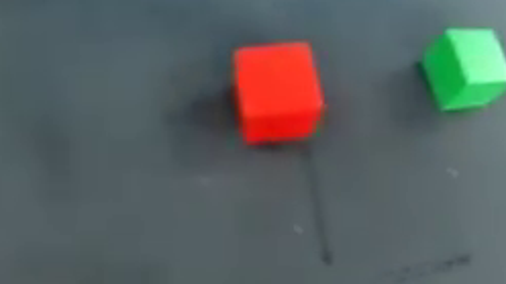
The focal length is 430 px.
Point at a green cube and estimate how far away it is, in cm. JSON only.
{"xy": [464, 64], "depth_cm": 17.7}
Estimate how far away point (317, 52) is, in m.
0.204
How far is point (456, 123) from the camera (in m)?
0.199
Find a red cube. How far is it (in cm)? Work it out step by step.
Location: (276, 86)
Endpoints: (238, 98), (319, 87)
Size in pixels = sqrt((319 - 238)^2 + (98 - 87)^2) = 82 px
Physical size ≈ 3.2 cm
Depth = focal length * physical size / size in pixels = 430 * 3.2 / 82 = 16.8 cm
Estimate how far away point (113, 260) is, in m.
0.162
